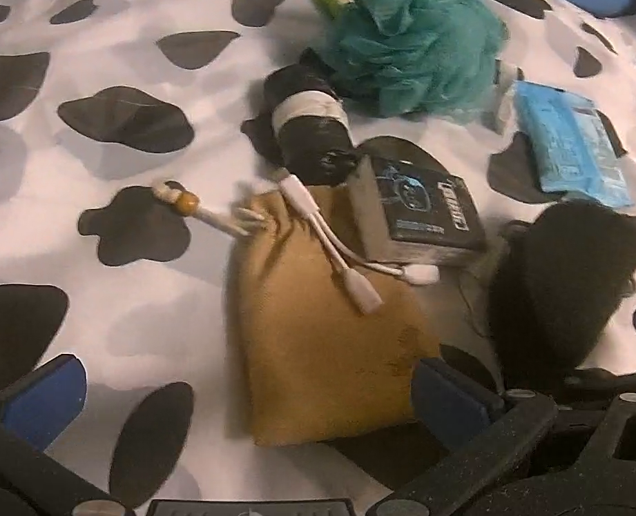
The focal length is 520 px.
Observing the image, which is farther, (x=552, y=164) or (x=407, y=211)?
(x=552, y=164)

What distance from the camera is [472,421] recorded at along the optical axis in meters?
0.11

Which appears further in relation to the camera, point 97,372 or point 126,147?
point 126,147

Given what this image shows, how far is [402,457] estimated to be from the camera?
217 millimetres

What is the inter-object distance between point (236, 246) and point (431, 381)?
15.1 cm

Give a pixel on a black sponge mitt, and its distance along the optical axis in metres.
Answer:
[563,281], 0.234 metres

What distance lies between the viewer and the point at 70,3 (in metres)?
0.34

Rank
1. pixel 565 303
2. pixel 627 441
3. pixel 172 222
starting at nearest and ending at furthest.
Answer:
pixel 627 441, pixel 565 303, pixel 172 222

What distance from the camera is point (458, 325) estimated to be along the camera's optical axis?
0.26 meters

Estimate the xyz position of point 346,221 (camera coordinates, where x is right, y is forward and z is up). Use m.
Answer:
(0.015, 0.263, 0.018)

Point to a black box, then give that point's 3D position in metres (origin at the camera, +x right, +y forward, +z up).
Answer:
[419,212], at (0.050, 0.250, 0.022)

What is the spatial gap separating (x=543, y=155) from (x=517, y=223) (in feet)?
0.25

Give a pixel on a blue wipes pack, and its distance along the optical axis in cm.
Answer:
(571, 143), 35.2 cm

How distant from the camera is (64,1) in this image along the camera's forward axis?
34.3 centimetres

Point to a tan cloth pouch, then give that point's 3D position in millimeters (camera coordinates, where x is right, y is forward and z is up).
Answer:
(315, 328), at (-1, 229, -31)

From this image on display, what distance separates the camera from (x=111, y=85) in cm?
29.8

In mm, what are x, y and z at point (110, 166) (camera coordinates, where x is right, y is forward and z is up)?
(-118, 274, 53)

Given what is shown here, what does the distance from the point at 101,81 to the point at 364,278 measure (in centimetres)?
20.8

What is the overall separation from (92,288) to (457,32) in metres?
0.26

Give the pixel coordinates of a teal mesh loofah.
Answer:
(412, 32)

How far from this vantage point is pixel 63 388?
0.12 meters

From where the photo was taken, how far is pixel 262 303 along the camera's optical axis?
8.95 inches

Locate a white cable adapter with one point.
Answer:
(362, 290)
